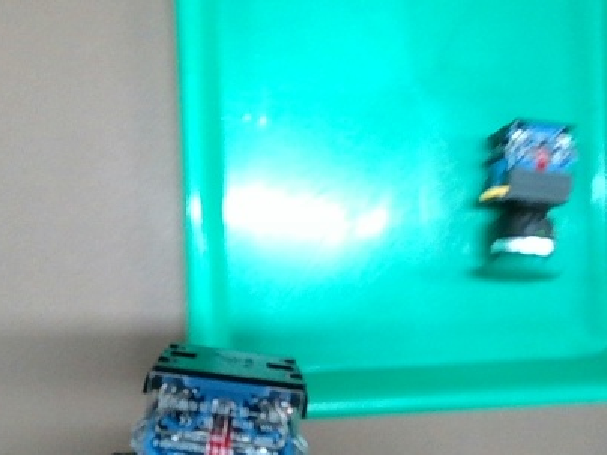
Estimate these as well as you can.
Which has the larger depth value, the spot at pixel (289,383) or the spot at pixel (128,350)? The spot at pixel (128,350) is farther.
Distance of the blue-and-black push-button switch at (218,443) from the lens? Estimated at 12.5 centimeters.
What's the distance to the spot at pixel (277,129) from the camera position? The depth is 31.7 centimeters.
